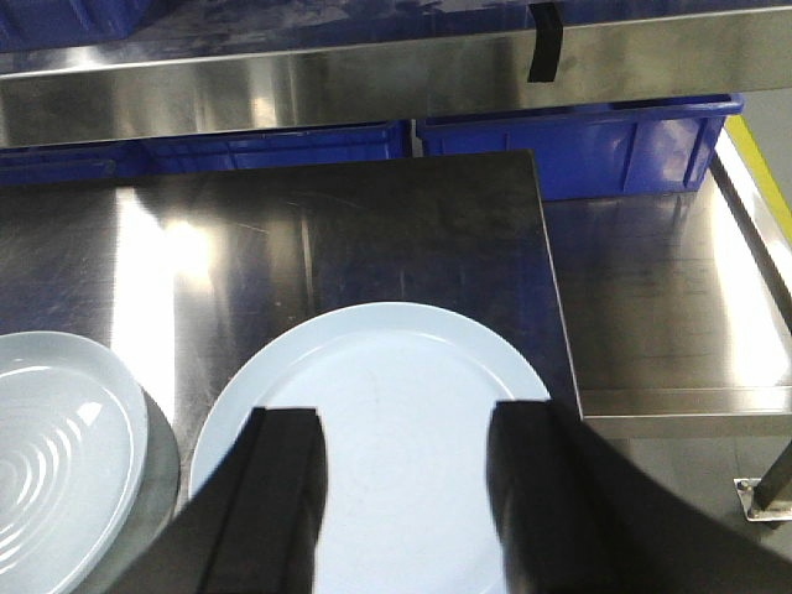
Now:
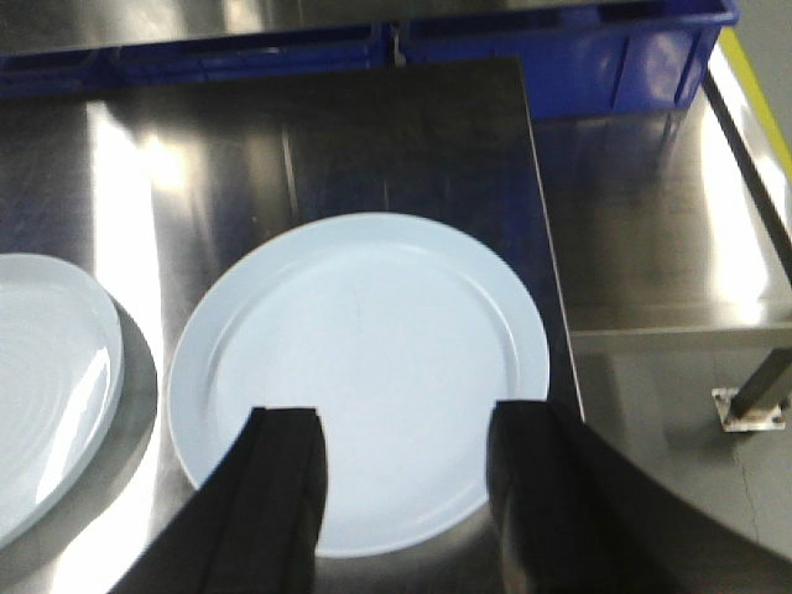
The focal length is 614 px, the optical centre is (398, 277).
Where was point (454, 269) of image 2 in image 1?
[471, 357]
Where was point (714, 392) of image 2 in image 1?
[736, 481]
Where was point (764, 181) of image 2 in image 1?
[775, 263]
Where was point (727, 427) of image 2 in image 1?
[750, 517]
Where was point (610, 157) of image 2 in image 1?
[622, 238]
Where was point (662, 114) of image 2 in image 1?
[672, 196]
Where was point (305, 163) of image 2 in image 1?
[327, 250]
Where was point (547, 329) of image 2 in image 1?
hidden
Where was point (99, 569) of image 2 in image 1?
out of view
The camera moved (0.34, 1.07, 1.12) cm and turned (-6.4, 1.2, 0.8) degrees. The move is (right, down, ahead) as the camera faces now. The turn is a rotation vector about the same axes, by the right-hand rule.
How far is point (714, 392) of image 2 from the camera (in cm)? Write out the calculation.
Same point in image 1: (736, 481)
Lens distortion: small
Without the rotation = (736, 481) rotated by (6.4, -1.2, -0.8) degrees = (712, 401)
Shift in y = 401 - 392 = 9 px, too small to triangulate
Depth: about 108.7 cm
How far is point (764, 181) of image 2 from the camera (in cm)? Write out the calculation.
Same point in image 1: (775, 263)
Lens distortion: small
Without the rotation = (775, 263) rotated by (6.4, -1.2, -0.8) degrees = (760, 189)
Shift in y = 189 - 181 = 8 px, too small to triangulate
Depth: about 87.9 cm
